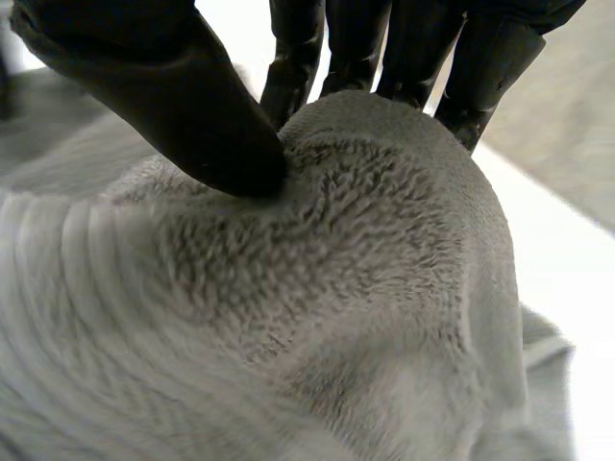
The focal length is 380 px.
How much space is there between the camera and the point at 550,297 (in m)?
0.365

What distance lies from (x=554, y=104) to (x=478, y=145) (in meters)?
0.114

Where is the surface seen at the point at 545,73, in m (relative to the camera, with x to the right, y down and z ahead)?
(0.352, -0.225, 0.547)

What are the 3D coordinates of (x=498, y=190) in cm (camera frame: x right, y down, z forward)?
(25.1, -4.8, 48.8)

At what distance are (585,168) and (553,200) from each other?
0.221 ft

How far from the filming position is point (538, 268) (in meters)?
0.394

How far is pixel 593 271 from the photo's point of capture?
0.422m

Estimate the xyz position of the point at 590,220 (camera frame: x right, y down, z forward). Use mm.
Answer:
(405, -10, 530)

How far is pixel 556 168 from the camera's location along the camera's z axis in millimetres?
555

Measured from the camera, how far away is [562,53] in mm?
528

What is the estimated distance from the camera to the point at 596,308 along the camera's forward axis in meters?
0.375

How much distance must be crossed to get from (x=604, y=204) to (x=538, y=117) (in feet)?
0.503

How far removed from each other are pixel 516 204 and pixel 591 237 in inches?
4.12

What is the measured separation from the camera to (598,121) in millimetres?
511

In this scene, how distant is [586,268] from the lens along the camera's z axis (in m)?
0.421

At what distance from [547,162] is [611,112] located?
0.096 m

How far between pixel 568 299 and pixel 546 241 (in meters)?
0.084

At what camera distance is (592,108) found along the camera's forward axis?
0.513 metres
